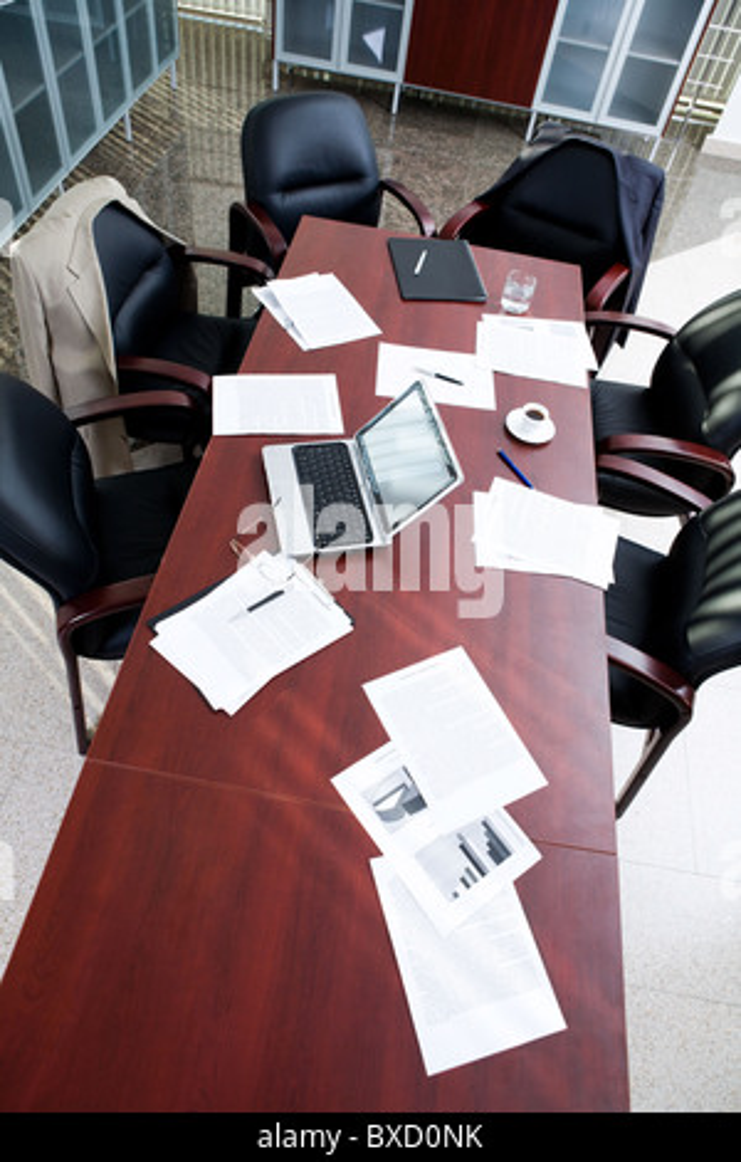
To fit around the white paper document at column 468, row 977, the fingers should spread 0.19 m.
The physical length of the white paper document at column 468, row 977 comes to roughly 0.30 m.
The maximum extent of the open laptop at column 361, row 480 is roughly 0.32 m.
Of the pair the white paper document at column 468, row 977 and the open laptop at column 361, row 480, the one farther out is the open laptop.
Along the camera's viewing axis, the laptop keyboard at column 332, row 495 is 1.64 m out.
